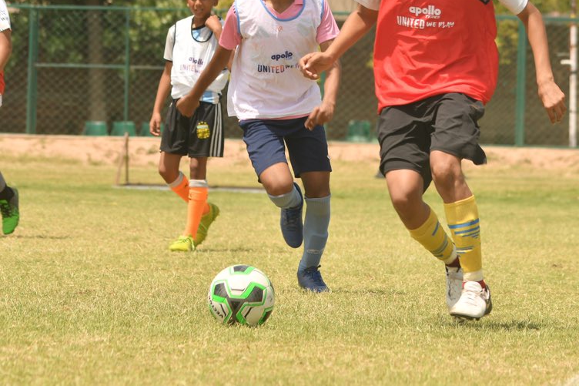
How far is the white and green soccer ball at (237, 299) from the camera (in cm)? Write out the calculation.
Opposite edges: (207, 295), (274, 295)
Physical span: about 29.2 cm
Span in the image = 274 - 207 = 67 px
Focal length: about 2370 px
Distance = focal length * physical span / span in the image = 2370 * 29.2 / 67 = 1032.9 cm
